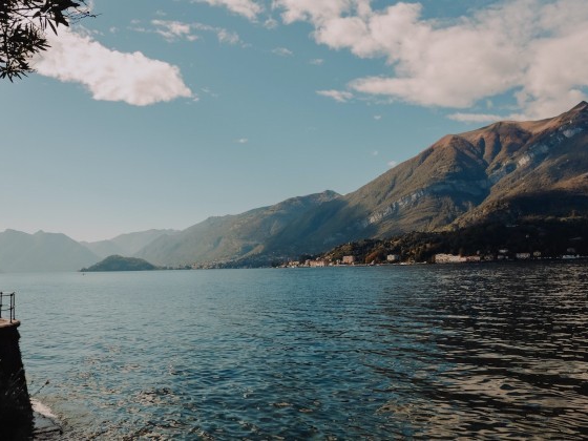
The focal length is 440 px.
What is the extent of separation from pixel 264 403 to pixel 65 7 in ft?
64.2

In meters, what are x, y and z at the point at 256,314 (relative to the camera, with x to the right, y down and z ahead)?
(-5.64, 14.06, 65.77)

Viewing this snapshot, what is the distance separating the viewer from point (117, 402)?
2423 cm

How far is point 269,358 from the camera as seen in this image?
111ft

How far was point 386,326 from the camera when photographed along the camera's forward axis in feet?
158

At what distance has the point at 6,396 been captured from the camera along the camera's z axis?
10.9m

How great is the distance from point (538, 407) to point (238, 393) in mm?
14923

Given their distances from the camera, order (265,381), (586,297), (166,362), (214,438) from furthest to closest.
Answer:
(586,297) → (166,362) → (265,381) → (214,438)

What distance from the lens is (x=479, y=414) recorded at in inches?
806

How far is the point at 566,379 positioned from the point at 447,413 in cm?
947

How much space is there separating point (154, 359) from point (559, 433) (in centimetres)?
2806

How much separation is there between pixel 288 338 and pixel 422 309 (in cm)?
2675

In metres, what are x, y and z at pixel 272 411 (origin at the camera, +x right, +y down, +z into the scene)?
(-1.09, 9.41, 21.77)

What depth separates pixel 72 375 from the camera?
1228 inches

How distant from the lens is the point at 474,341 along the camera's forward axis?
3783cm

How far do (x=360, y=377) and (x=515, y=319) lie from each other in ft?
98.4

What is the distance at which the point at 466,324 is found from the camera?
4712 centimetres

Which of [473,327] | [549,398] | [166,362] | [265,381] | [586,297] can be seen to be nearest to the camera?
[549,398]

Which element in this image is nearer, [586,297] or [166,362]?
[166,362]

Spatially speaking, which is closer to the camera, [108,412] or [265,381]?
[108,412]

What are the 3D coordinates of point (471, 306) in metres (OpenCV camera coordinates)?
(25.03, 12.11, 64.14)

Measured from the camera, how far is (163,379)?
2894 centimetres

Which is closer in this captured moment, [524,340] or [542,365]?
[542,365]
